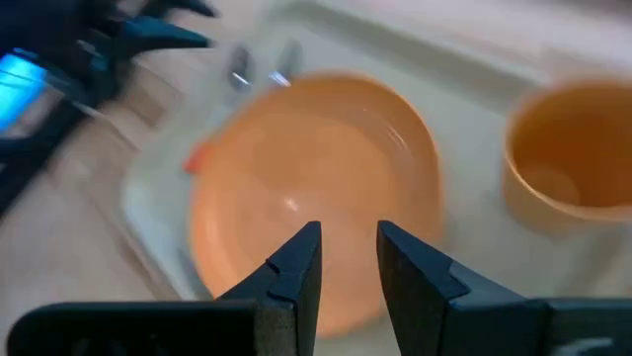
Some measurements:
If something struck the orange cup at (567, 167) on its right as seen in the photo, would the orange cup move toward the edge or the middle of the frame?
1) the middle
2) the edge
1) the middle
Suppose you trimmed away the right half of the picture. Would most of the orange cup remain?
1) yes
2) no
2) no
